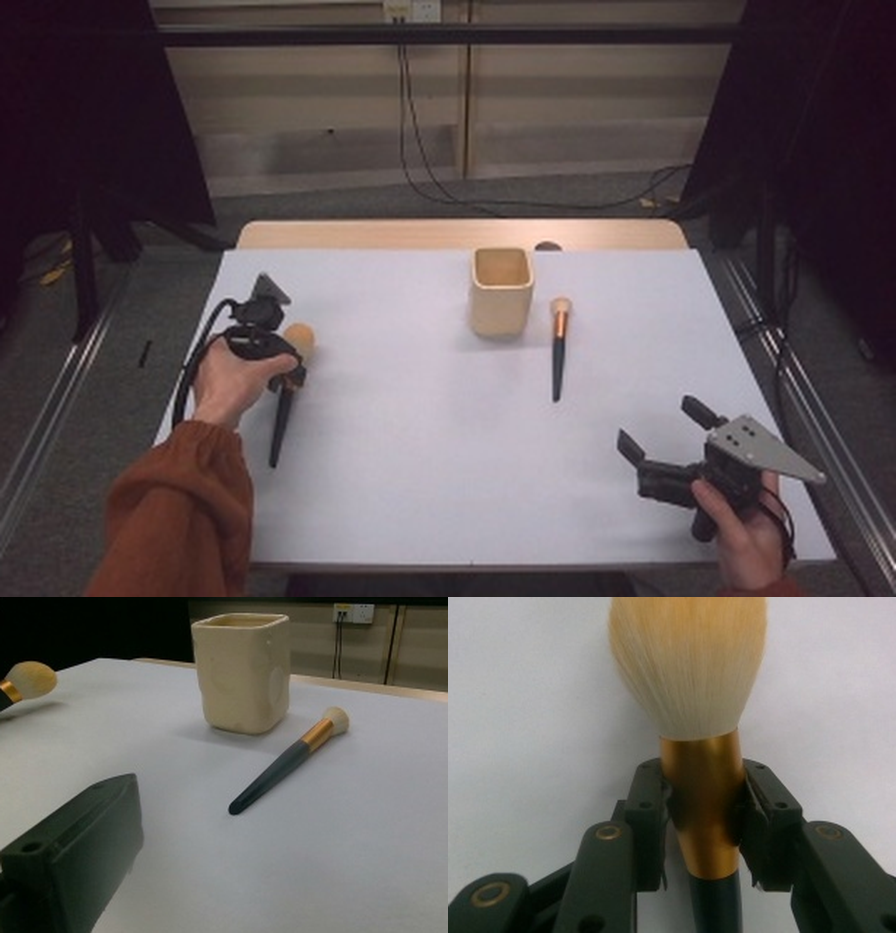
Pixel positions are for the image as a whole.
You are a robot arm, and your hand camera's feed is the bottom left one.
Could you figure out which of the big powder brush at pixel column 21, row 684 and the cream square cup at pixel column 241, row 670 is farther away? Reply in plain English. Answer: My answer is the big powder brush.
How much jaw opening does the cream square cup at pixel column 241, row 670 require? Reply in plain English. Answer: It measures about 9.6cm.
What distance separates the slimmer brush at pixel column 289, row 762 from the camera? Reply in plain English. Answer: Its depth is about 27.2cm.
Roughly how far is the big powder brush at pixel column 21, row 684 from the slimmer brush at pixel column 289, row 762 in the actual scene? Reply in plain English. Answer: My estimate is 37.4cm.
